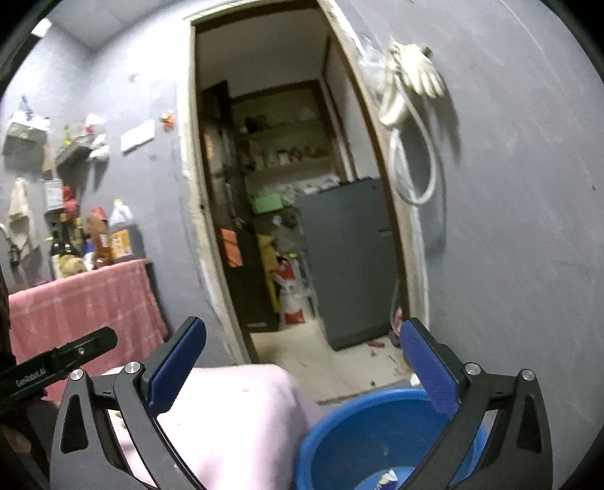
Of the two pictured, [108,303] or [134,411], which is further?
[108,303]

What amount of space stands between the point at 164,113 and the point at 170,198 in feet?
1.218

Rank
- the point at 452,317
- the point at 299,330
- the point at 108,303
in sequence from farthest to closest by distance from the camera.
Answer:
the point at 299,330 > the point at 452,317 > the point at 108,303

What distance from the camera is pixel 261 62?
1431 millimetres

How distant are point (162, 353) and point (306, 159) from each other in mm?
2086

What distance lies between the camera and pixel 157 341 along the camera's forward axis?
25.60 inches

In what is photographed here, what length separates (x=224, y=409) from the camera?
0.262 meters

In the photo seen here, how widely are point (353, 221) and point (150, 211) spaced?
0.910m

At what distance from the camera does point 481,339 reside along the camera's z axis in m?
0.537

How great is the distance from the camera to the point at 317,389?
36.80 inches

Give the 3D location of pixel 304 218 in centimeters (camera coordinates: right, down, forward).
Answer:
(2.5, -16.0, 110.3)

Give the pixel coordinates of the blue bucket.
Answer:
(359, 426)

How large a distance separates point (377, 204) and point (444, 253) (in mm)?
476

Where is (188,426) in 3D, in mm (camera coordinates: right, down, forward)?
(-152, 240, 223)

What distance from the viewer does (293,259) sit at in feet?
5.731

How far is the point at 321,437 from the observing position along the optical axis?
0.280 m

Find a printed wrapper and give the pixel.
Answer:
[385, 481]

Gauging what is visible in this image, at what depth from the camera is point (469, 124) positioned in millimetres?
424

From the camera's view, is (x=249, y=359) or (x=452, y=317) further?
(x=249, y=359)
